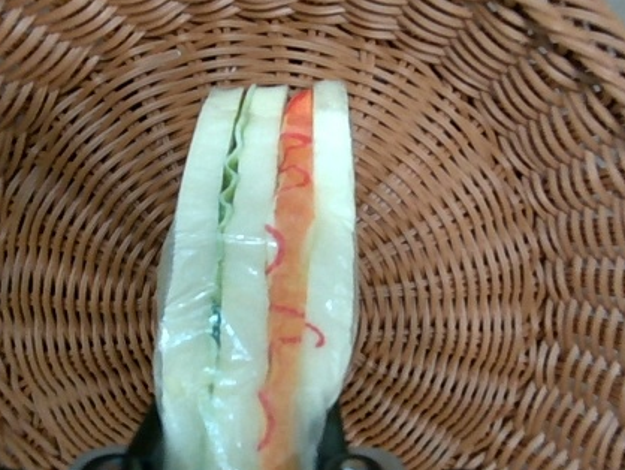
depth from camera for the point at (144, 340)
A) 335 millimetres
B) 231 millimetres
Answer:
B)
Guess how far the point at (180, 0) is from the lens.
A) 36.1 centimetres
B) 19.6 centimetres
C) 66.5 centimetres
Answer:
B)
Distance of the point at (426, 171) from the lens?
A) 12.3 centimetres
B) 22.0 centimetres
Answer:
B)
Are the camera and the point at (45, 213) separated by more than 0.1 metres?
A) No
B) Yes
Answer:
B)
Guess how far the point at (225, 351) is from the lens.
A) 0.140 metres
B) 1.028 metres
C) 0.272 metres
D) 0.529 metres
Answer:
A)
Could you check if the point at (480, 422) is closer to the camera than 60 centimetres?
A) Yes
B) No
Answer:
A)
